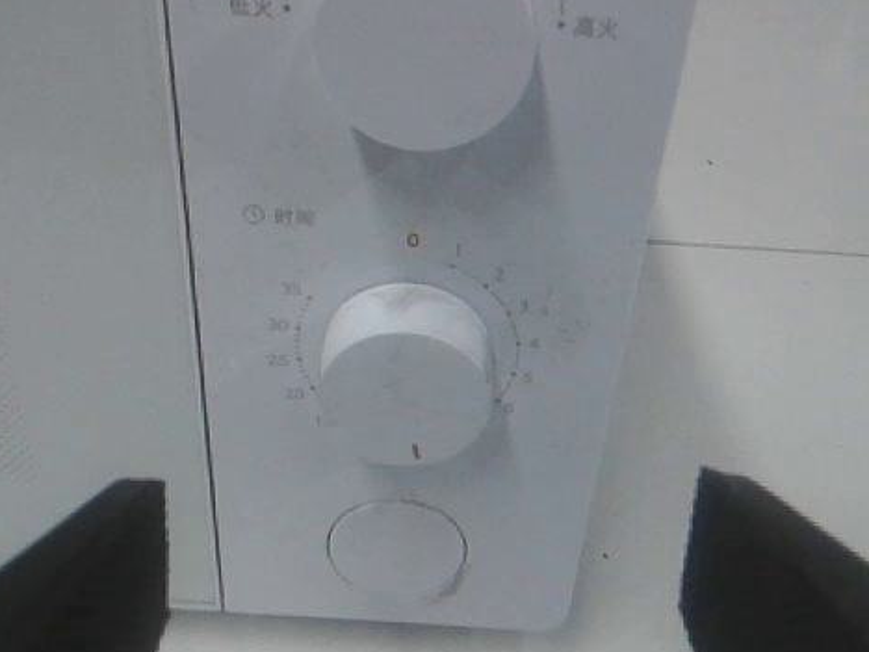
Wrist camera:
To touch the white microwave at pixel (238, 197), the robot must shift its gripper 3.6 centimeters to the left, 2.6 centimeters up and 8.0 centimeters forward.
